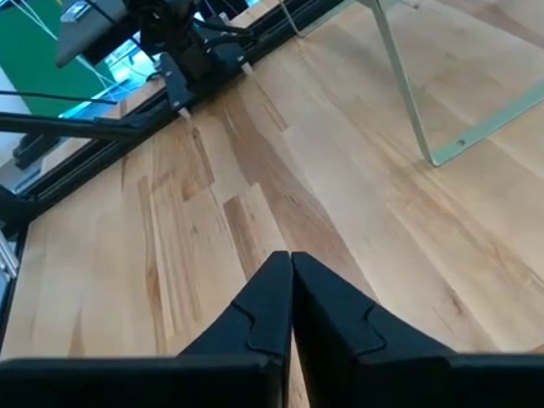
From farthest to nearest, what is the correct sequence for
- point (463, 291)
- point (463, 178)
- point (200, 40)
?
point (200, 40), point (463, 178), point (463, 291)

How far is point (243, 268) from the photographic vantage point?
0.36m

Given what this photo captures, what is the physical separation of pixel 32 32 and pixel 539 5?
10.176 feet

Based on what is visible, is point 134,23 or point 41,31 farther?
point 41,31

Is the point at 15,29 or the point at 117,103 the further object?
the point at 15,29

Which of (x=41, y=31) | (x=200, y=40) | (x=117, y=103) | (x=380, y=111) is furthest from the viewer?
(x=41, y=31)

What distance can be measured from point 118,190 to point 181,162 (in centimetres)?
10.4

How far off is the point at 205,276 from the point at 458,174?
8.95 inches

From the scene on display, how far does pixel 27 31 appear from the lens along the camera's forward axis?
2670mm

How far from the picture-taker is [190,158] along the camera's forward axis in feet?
1.66

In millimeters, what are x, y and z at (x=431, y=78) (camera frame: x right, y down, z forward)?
(148, -117, 386)

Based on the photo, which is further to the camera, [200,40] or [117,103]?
[117,103]

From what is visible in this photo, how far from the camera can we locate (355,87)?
1.416ft

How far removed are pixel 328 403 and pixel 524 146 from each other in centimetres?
29.4

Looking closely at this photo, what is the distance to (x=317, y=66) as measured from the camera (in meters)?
0.49

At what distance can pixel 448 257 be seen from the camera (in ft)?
0.92

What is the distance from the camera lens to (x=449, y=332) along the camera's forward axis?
9.97 inches

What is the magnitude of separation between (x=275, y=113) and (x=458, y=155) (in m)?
0.22

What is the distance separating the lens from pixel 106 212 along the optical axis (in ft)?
1.73

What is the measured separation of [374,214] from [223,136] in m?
0.24

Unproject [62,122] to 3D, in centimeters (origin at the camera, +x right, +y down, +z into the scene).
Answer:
(-28.3, -11.0, 54.4)

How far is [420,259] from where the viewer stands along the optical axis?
28.9 centimetres

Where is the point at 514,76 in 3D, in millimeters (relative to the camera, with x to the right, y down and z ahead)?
(197, -104, 341)
